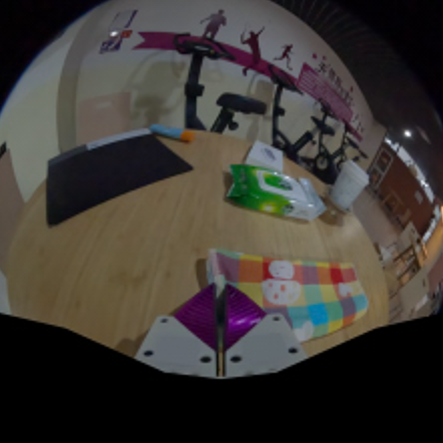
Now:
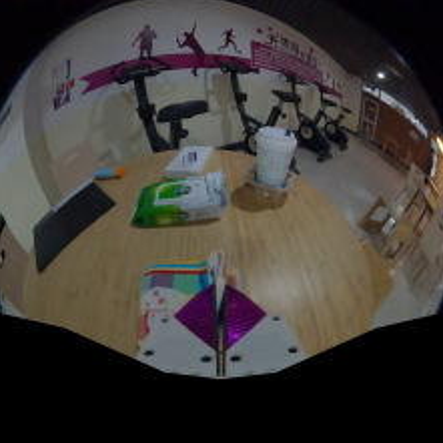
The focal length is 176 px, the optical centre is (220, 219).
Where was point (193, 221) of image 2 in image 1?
[291, 217]
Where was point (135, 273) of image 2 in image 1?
[247, 258]
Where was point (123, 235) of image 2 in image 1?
[217, 209]
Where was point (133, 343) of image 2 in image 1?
hidden
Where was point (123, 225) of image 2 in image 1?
[213, 197]
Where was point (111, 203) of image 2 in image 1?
[186, 166]
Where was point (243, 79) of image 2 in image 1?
[285, 95]
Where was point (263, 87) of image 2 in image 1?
[297, 108]
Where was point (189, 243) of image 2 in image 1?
[293, 238]
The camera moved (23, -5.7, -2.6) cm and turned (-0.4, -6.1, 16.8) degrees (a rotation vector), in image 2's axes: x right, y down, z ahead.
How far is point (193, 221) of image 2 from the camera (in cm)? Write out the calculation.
Match in image 1: (291, 217)
Lens distortion: small
Without the rotation = (291, 217) rotated by (0.4, 6.1, -16.8) degrees = (310, 191)
Disparity in x = 310 - 193 = 117 px
Pixels from centre = 310 - 220 = 90 px
Depth = (focal length · move right - pixels from centre · move ahead) / disparity = (176 · 23 - 90 · (-2.6)) / 117 = (4048 - (-234)) / 117 = 4282 / 117 = 36.6 cm
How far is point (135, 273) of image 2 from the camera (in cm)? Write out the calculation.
Match in image 1: (247, 258)
Lens distortion: too large to triangulate
Estimated depth ≈ 27.1 cm
